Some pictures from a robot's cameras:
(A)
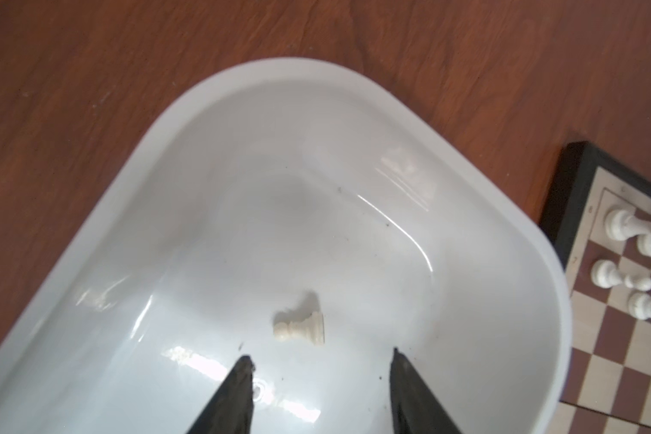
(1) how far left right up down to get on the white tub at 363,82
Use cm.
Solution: Needs 1.3 cm right and 7.9 cm up to point at the white tub at 363,82.
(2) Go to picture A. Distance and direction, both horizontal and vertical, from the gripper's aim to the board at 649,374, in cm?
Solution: 22.6 cm right and 9.9 cm down to line up with the board at 649,374.
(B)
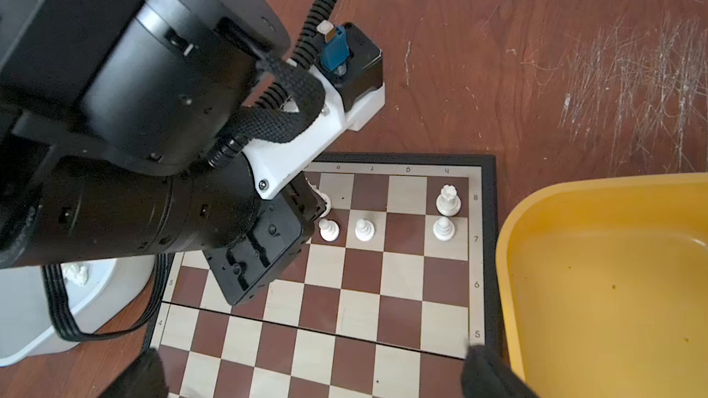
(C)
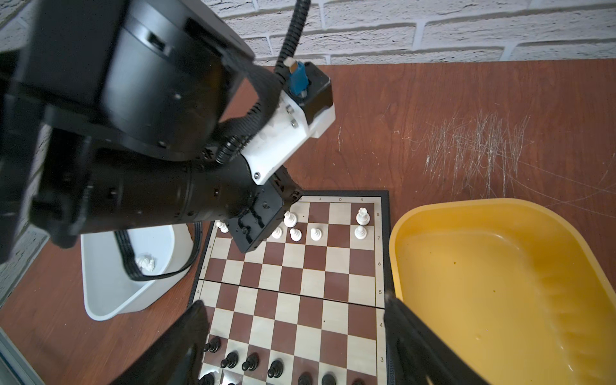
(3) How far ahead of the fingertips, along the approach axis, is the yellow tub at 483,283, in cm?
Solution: 11.2 cm ahead.
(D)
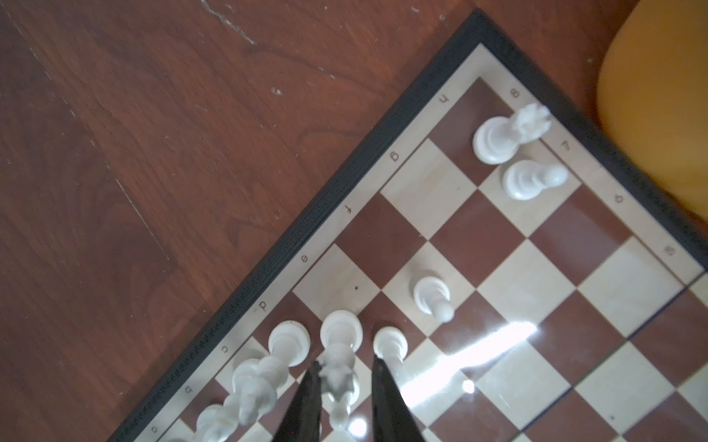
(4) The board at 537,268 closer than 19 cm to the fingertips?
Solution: Yes.
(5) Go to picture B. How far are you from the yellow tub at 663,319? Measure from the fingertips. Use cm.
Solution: The fingertips are 27.5 cm from the yellow tub at 663,319.
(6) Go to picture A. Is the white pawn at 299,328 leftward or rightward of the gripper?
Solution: The white pawn at 299,328? left.
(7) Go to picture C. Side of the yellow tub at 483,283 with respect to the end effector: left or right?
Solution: Right for the yellow tub at 483,283.
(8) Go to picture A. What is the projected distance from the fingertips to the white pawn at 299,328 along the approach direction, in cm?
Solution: 4.6 cm in the pointing direction.
